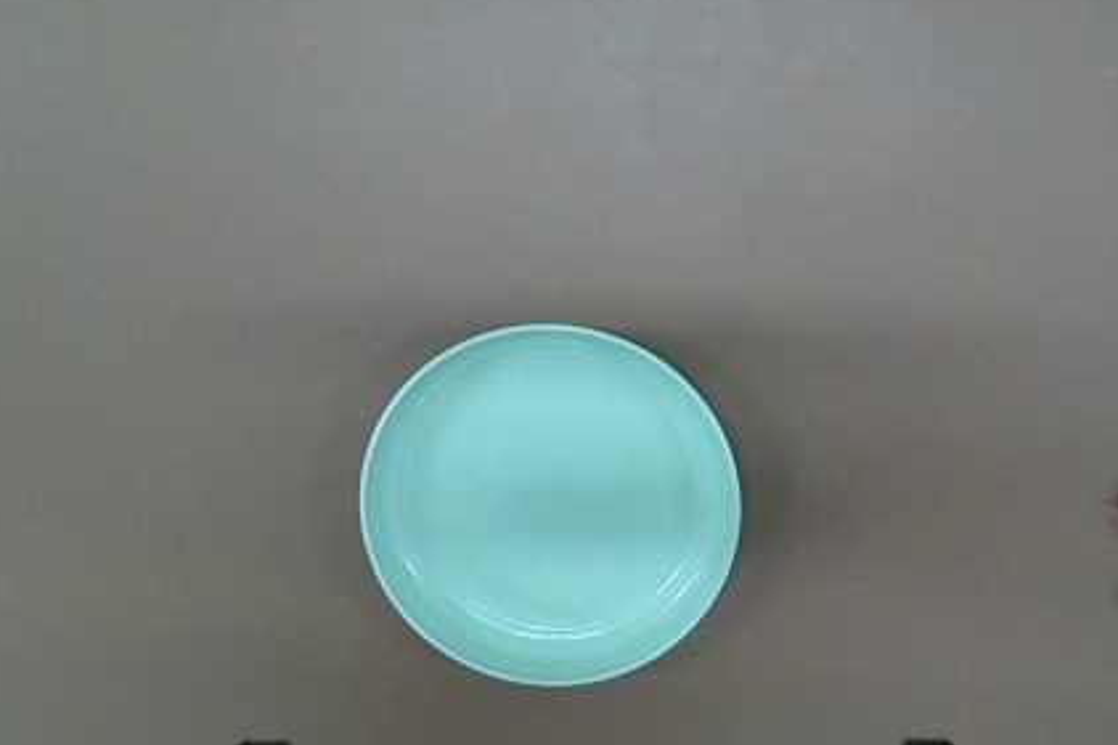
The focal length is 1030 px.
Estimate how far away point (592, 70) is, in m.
0.513
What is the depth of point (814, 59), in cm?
51.4
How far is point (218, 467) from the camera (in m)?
0.551
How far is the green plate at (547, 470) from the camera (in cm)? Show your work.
Physical size ≈ 19.7 cm
Opposite edges: (419, 373), (683, 637)
Size in pixels = √((683 − 419)² + (637 − 373)²) = 373 px
Distance = focal length × physical size ÷ size in pixels = 1030 × 19.7 ÷ 373 = 54.4 cm
